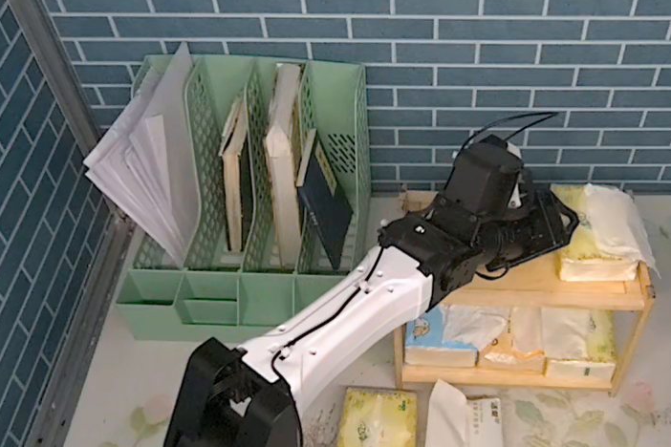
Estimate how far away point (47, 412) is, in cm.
102.6
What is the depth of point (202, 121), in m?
1.070
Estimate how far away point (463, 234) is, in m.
0.674
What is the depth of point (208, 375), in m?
0.520
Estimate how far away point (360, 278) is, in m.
0.607
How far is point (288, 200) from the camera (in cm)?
100.0
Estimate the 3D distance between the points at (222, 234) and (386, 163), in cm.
29.8
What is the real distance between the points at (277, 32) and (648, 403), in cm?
75.2
